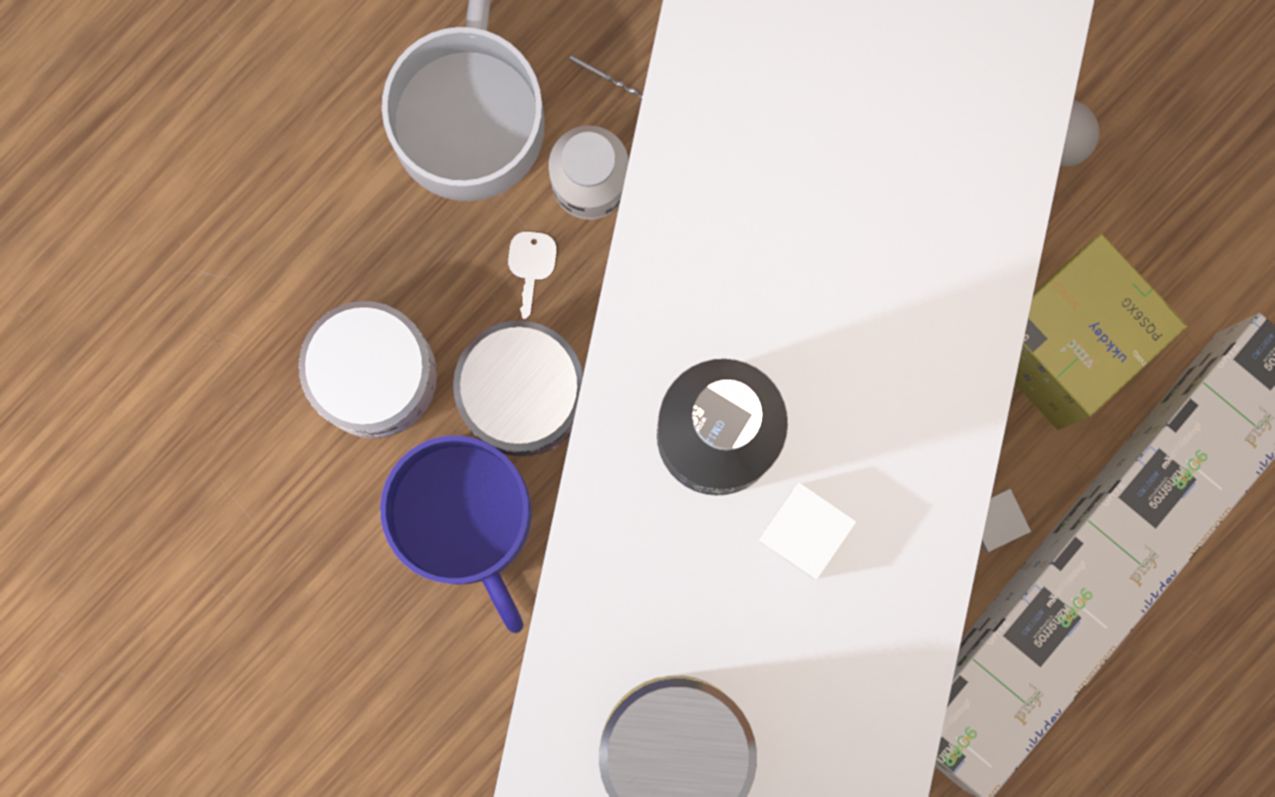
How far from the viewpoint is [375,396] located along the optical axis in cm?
258.2

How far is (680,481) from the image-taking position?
86.98 inches

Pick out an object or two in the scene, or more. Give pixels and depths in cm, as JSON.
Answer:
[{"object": "key", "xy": [531, 262], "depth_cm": 269.3}]

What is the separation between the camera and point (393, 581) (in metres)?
2.687

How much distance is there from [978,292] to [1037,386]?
0.370 metres

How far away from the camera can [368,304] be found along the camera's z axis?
2.587m

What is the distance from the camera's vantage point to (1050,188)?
224.1cm

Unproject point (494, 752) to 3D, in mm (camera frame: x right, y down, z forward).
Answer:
(-84, 209, 2682)

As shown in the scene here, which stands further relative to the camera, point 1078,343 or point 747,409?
point 1078,343

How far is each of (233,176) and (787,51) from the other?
0.553m

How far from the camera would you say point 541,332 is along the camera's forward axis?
2.584 m

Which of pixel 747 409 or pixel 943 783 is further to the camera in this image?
pixel 943 783

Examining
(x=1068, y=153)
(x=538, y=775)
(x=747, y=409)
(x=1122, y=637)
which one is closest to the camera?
(x=747, y=409)

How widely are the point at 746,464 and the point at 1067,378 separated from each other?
0.467 meters

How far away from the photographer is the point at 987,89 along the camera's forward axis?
224.3cm

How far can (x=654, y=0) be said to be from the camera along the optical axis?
2703 millimetres

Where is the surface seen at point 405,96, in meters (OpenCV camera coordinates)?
(-0.137, -0.179, 2.696)

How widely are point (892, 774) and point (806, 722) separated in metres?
0.049
